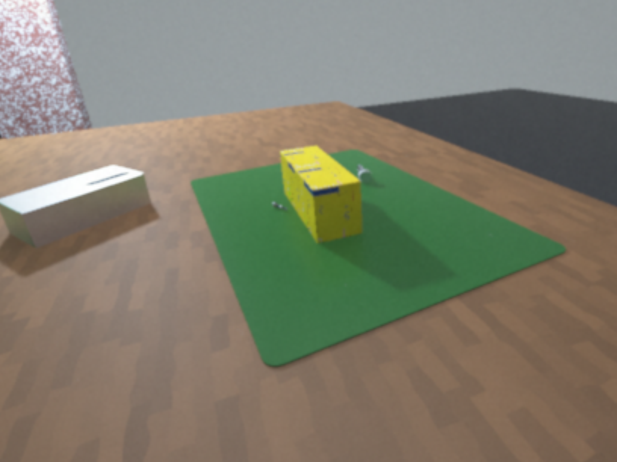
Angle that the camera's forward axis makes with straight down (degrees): 63
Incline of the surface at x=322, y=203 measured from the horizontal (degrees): 89
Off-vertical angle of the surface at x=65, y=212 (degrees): 0
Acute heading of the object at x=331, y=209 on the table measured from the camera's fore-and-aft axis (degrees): 13
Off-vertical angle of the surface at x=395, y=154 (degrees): 90
